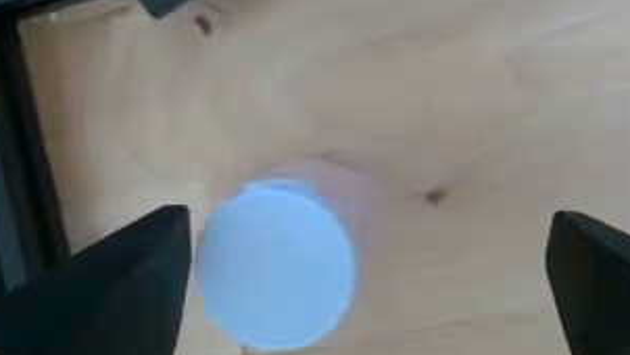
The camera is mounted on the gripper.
Give the depth of the point at (462, 211) relative to the camera. Roughly is fine. Answer in a sentence.
That's 162 mm.

closer one? the point at (113, 149) / the point at (94, 351)
Tell me briefly.
the point at (94, 351)

Distance of the point at (113, 149) relative to the point at (462, 211)? Roughly is fine. Answer in a sentence.
They're about 88 mm apart.

Report the point-to-point distance between the point at (94, 351) and the point at (270, 7). Roughly is fine. Answer in a sentence.
It's about 110 mm.

Say how far the point at (451, 84) is from the point at (53, 28). Roughly is fine. Tell me briefly.
101 mm

Looking at this photo, what's the depth of the point at (622, 3)? Roughly is fine. Answer in a sentence.
The point at (622, 3) sits about 150 mm away.

Please report the distance between the lens and the point at (451, 84). Roughly is fine. Tell me briefly.
Approximately 158 mm.

